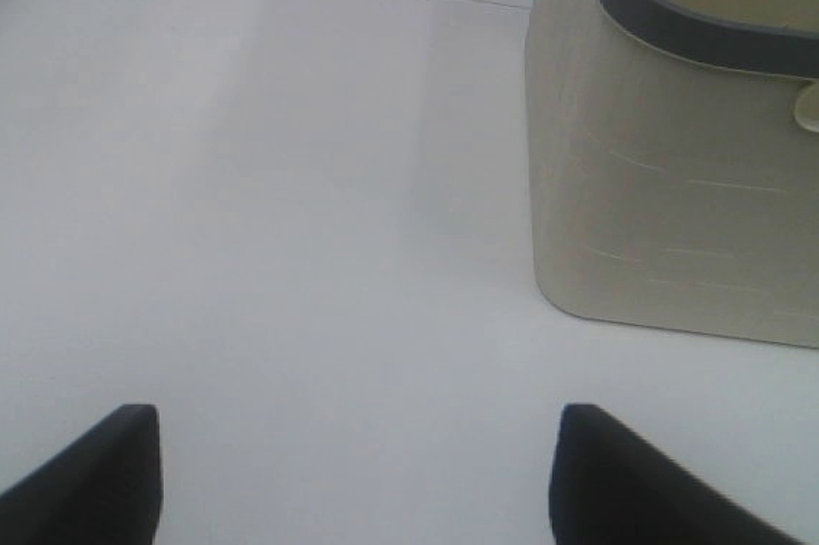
**Question:** how far is the hand from the beige basket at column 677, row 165 at the finger tips
Measure in inches. No need to be exact. Number only.
**Answer:** 11

